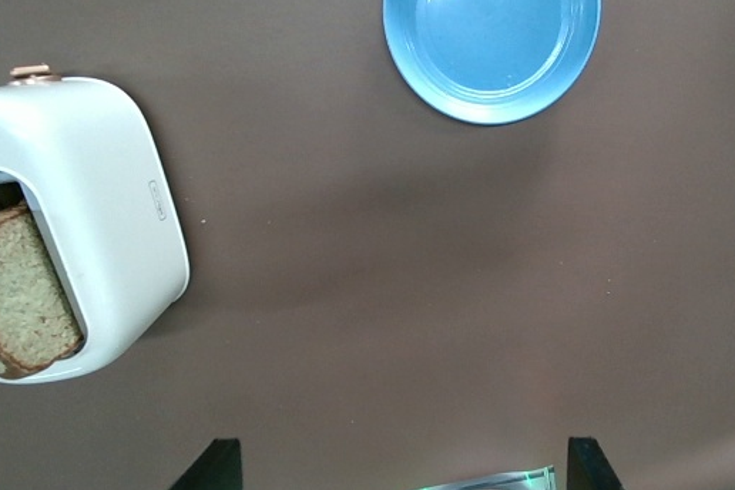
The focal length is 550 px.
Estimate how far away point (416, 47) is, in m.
0.51
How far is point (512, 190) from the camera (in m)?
0.58
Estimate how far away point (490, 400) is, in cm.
66.4
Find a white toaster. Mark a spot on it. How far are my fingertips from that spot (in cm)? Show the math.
Where the fingertips would meet: at (407, 448), depth: about 16.4 cm
White toaster: at (71, 140), depth: about 40.1 cm
Forward = object depth - fingertip depth = 40.1 - 16.4 = 23.7 cm
Right of the fingertips: about -26.1 cm
Down from the fingertips: about -13.5 cm
Total distance = sqrt(forward^2 + right^2 + down^2) = sqrt(23.7^2 + (-26.1)^2 + (-13.5)^2) = 37.8 cm
